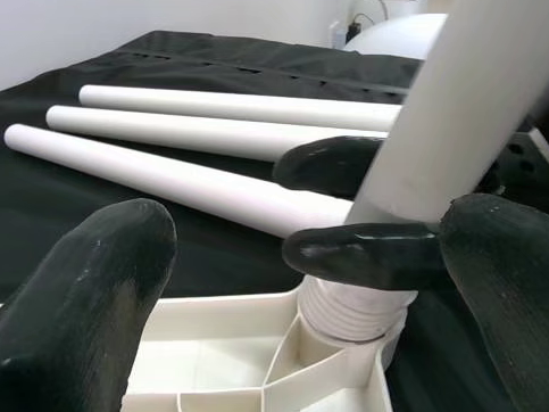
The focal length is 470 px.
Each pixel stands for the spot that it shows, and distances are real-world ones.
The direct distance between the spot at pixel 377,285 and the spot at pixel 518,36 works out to 4 inches.
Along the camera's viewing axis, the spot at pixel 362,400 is 9 inches out.
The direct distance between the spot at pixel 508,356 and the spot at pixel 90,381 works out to 3 inches.
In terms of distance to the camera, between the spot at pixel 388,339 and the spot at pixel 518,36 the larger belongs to the spot at pixel 388,339.
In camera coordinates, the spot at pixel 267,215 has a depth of 12 inches.
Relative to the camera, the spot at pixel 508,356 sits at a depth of 3 inches.
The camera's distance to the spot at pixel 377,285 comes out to 6 inches.
